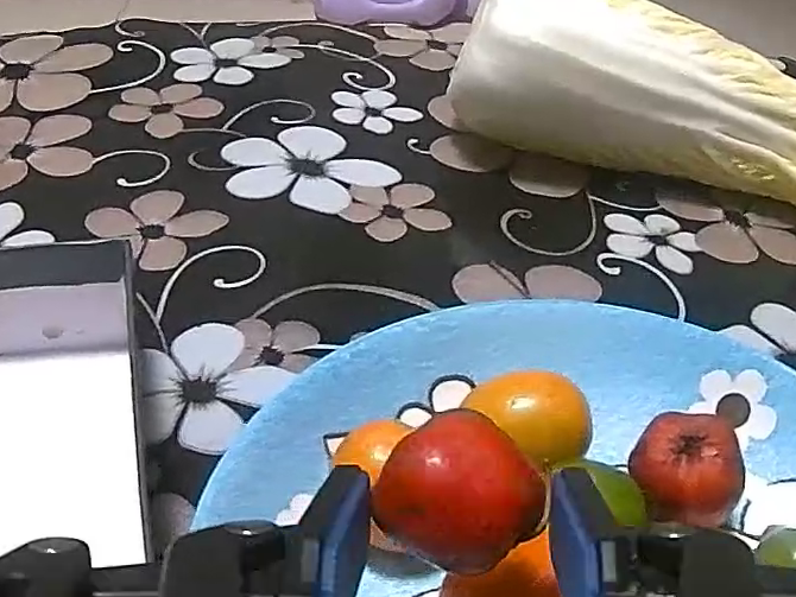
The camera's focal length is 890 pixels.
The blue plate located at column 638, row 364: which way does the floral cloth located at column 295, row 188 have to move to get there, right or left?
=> right
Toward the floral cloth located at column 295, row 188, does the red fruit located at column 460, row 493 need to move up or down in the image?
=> up
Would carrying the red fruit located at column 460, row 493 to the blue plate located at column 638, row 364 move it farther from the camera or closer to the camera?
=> farther
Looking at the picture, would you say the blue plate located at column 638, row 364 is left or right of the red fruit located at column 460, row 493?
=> right
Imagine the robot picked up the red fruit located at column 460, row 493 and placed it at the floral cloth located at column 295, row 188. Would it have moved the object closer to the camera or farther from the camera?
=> farther
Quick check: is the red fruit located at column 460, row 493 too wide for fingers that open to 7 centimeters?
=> nope
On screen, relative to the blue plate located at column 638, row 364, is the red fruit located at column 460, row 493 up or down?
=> down
